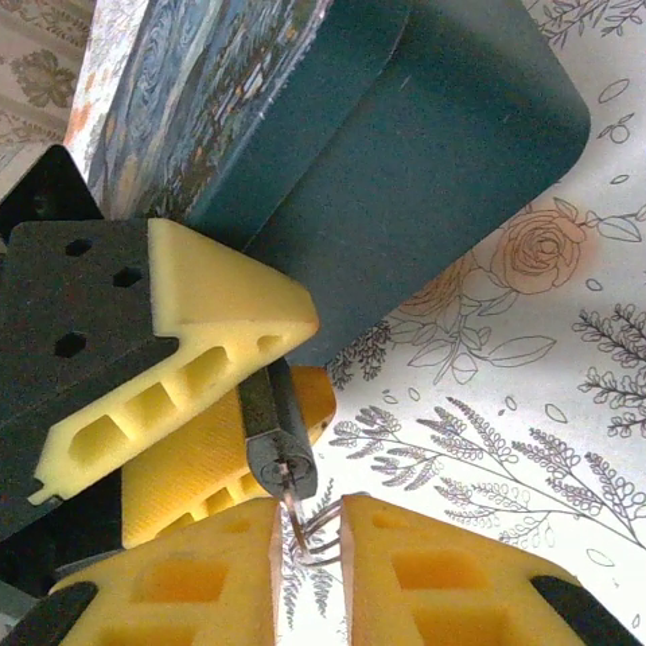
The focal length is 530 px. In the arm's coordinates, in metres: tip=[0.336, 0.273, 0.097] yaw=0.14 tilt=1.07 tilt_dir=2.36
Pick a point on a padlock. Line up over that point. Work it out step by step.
Padlock: at (271, 429)
Spot straight below the gripper: (526, 513)
Error right in the image ≈ -0.007 m
Error up in the image ≈ 0.017 m
Image right, in the arm's axes = (cos(yaw), sin(yaw)) = (cos(0.14), sin(0.14)) = (0.990, 0.140)
Image up, in the arm's axes = (-sin(yaw), cos(yaw)) = (-0.140, 0.990)
Move = error right × image right + error up × image up = -0.007 × (0.990, 0.140) + 0.017 × (-0.140, 0.990) = (-0.009, 0.016) m
New position = tip + move = (0.336, 0.273) + (-0.009, 0.016) = (0.327, 0.289) m
Length of the move = √((-0.009)² + 0.016²) = 0.018 m
Lined up to begin with (within 0.02 m)? 0.018 < 0.02, so yes
